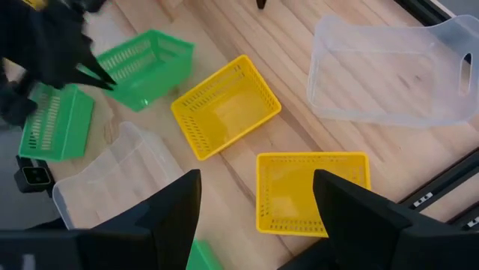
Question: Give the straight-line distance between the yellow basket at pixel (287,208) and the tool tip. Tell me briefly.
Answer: Around 12.0 in to the yellow basket at pixel (287,208).

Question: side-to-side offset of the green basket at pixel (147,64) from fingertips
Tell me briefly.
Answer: Best guess: 7.1 in to the left.

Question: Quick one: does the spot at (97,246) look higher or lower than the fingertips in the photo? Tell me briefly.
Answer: The spot at (97,246) is lower in the photo.

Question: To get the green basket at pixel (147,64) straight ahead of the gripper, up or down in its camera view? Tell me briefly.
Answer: Up, as the camera sees it.

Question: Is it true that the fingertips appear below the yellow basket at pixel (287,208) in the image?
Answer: No.

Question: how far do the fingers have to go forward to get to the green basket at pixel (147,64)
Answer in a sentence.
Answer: The green basket at pixel (147,64) is 14.7 in ahead.

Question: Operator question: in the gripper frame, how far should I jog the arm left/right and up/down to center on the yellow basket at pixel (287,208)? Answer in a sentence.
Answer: In the gripper's own frame, pointing the fingers straight at the yellow basket at pixel (287,208) calls for a shift of 2.7 in to the right and 7.4 in down.

